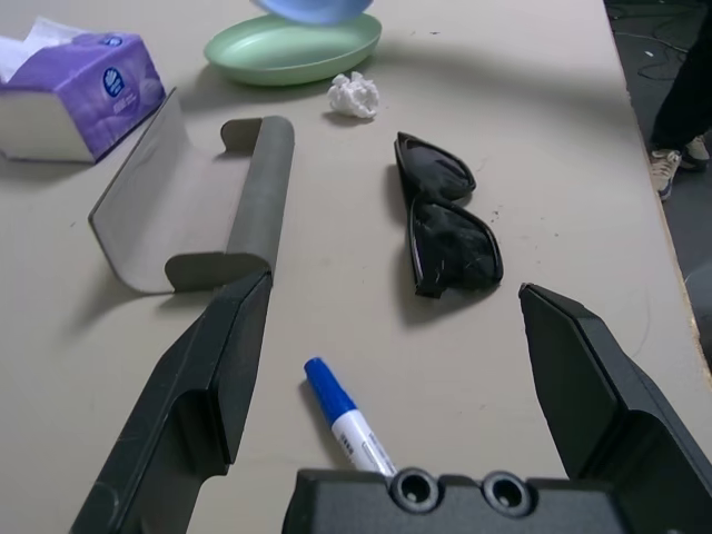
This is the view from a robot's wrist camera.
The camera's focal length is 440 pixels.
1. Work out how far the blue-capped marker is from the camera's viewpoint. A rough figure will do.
It's 18 centimeters away.
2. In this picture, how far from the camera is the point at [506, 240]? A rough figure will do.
Close to 27 centimeters.
